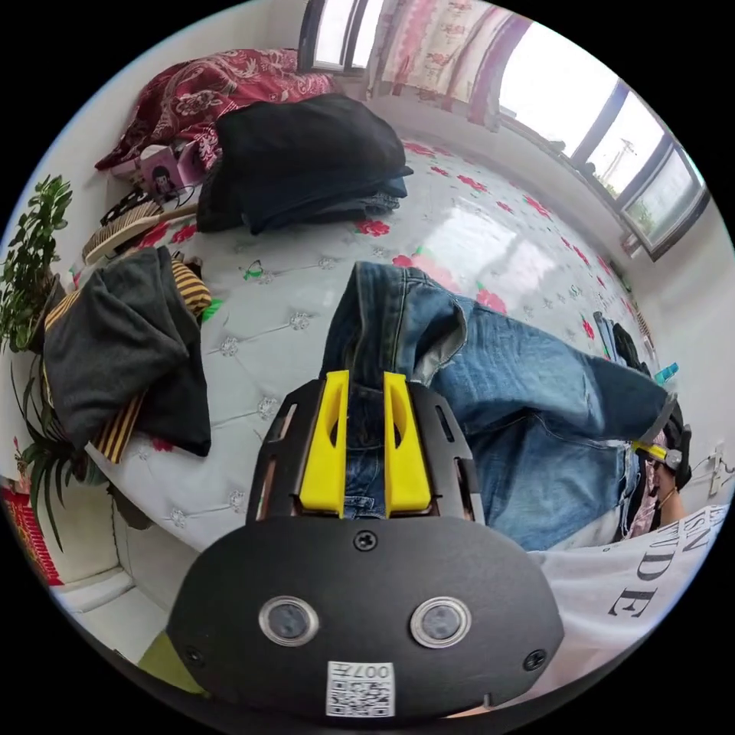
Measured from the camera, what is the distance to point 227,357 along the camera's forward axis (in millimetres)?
285

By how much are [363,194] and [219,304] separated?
0.36 m

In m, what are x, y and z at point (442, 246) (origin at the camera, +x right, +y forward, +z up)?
(0.169, 0.446, 0.300)

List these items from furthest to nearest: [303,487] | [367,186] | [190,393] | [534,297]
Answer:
1. [534,297]
2. [367,186]
3. [190,393]
4. [303,487]

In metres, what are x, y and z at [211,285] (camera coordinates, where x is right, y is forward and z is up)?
(-0.297, 0.318, 0.162)

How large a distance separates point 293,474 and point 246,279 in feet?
1.28

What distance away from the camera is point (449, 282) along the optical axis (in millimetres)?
407

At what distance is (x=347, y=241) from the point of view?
1.312ft

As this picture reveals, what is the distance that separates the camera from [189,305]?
0.803ft

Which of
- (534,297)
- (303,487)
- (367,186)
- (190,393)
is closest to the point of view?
(303,487)

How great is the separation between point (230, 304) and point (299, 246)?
7.02 inches

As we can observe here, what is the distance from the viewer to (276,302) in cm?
32.8

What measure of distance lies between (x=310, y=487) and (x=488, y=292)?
19.96 inches

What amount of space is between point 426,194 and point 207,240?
642 mm

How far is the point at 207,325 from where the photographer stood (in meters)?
0.29

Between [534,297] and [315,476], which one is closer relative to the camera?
[315,476]

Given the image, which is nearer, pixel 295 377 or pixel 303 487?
pixel 303 487

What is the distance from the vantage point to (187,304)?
240mm

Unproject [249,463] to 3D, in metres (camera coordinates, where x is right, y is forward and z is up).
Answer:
(-0.162, 0.246, -0.121)

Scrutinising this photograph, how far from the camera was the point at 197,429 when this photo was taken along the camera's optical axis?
0.22 meters

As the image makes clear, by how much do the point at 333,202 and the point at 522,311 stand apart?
484 mm

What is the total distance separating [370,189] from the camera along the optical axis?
0.35 m

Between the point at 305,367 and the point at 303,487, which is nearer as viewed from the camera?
the point at 303,487
